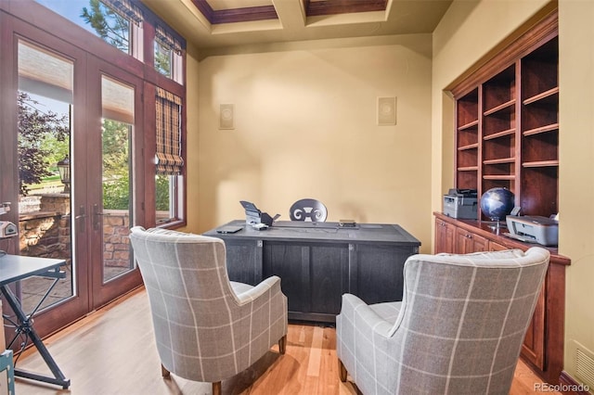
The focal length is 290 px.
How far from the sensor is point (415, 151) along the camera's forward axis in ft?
14.1

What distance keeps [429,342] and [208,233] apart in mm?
2011

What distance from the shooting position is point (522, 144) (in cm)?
250

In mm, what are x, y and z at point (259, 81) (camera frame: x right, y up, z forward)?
(-593, 1839, 4605)

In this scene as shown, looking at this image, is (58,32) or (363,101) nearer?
(58,32)

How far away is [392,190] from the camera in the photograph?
436cm

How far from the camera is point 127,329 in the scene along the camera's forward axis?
100.0 inches

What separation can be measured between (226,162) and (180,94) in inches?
47.4

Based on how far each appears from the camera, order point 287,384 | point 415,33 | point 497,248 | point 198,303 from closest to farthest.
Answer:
1. point 198,303
2. point 287,384
3. point 497,248
4. point 415,33

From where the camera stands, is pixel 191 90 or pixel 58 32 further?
pixel 191 90

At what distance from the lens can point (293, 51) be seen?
4496mm

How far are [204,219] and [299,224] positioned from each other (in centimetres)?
233

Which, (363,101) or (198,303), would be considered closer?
(198,303)

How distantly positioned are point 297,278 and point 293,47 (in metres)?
3.59

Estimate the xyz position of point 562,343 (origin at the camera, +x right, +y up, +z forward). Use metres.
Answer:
(1.63, -0.89, 1.78)

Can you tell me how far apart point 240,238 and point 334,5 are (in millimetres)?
3468

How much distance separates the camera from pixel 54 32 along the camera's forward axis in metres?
2.44

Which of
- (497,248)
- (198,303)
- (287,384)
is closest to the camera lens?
(198,303)

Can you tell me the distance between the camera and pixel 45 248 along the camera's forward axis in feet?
8.07

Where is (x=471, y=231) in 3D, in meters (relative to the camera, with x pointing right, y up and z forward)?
(1.68, -0.33, 2.82)

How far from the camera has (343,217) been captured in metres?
4.47

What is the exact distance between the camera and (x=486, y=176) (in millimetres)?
3168

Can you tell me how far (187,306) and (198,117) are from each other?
3.88 meters
